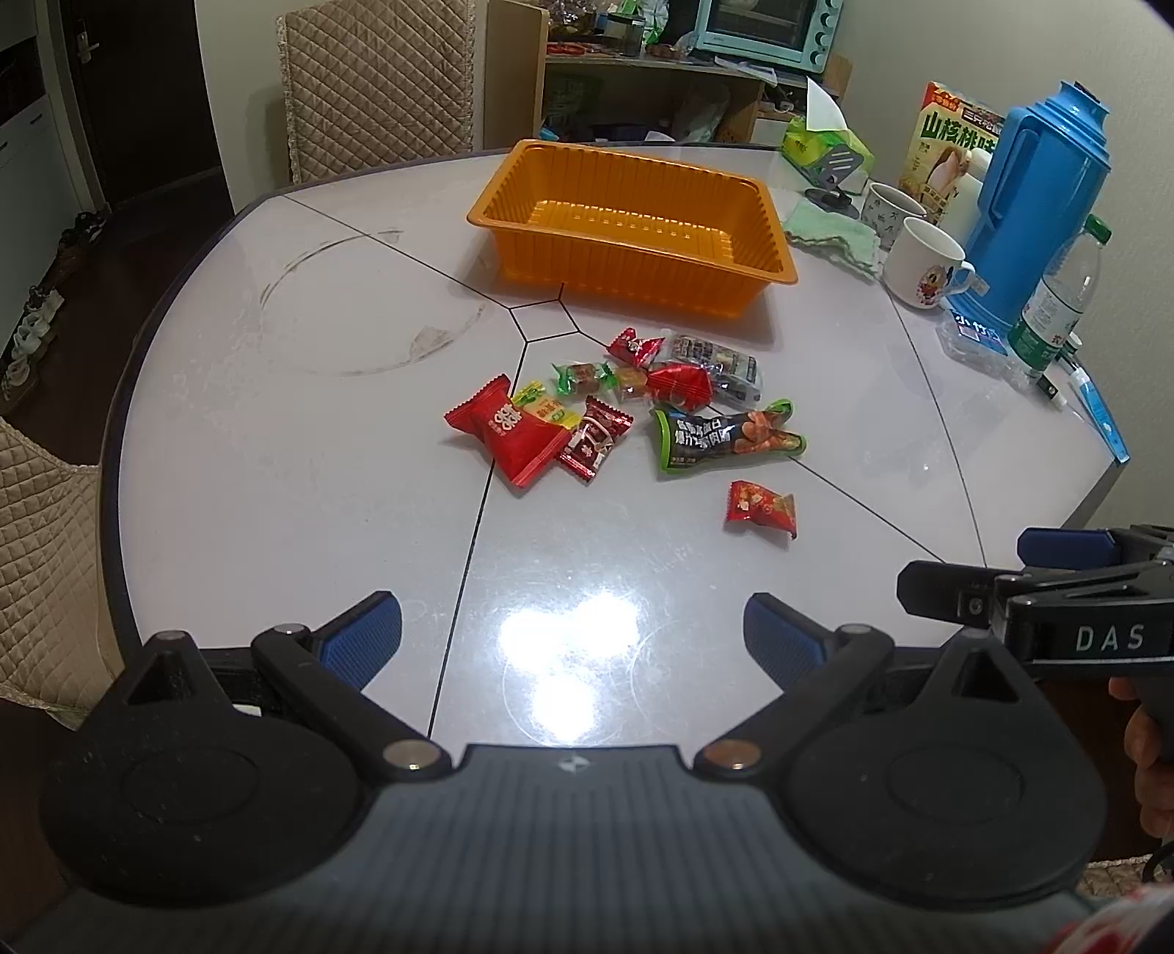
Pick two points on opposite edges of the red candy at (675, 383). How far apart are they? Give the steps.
Physical span: about 4.5 cm
Opposite edges: (649, 373), (712, 397)
Span in the image = sqrt((712 - 649)^2 + (397 - 373)^2) = 67 px
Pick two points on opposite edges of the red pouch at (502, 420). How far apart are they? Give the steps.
Physical span: about 6.3 cm
Opposite edges: (475, 395), (546, 462)
Span in the image = sqrt((546 - 475)^2 + (462 - 395)^2) = 98 px
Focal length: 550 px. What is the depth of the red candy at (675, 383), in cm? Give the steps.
Depth = focal length * physical span / span in the image = 550 * 4.5 / 67 = 36.9 cm
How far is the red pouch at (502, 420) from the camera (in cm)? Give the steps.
Depth = focal length * physical span / span in the image = 550 * 6.3 / 98 = 35.4 cm
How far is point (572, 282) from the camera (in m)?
0.469
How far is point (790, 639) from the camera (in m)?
0.110
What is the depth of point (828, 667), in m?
0.079
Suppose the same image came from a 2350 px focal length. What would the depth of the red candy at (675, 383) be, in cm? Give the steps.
Depth = focal length * physical span / span in the image = 2350 * 4.5 / 67 = 157.8 cm
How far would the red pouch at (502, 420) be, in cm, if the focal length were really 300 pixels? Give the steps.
Depth = focal length * physical span / span in the image = 300 * 6.3 / 98 = 19.3 cm
